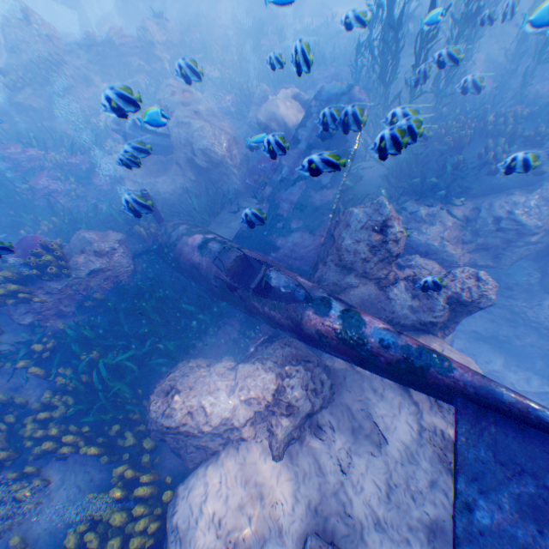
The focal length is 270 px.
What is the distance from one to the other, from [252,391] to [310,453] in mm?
1426

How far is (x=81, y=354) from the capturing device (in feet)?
20.5

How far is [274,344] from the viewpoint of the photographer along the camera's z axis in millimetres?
5605

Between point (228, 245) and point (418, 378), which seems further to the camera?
point (228, 245)

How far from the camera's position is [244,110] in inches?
542

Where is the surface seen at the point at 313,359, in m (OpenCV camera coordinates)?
(0.76, 1.67, 5.36)

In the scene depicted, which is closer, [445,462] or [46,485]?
[445,462]

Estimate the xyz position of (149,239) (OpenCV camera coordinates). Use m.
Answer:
(-4.23, -1.18, 9.31)

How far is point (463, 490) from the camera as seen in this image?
3.03 metres

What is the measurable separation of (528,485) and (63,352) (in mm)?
8203

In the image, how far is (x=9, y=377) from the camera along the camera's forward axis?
252 inches

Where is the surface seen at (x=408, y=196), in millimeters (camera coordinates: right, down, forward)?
(4295, -2511, 8781)

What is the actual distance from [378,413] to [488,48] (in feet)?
56.4

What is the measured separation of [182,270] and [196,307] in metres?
1.09

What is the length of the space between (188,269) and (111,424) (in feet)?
11.8

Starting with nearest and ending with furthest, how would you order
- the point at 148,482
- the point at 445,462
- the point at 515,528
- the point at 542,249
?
the point at 515,528 < the point at 445,462 < the point at 148,482 < the point at 542,249

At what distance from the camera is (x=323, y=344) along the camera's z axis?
474cm

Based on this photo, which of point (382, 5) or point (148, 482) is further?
point (382, 5)

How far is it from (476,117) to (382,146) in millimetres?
9126

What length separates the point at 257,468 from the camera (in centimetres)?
437

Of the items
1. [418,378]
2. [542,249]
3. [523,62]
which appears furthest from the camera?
[523,62]

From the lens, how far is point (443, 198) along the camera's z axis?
27.3 feet

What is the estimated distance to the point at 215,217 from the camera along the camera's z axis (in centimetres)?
929
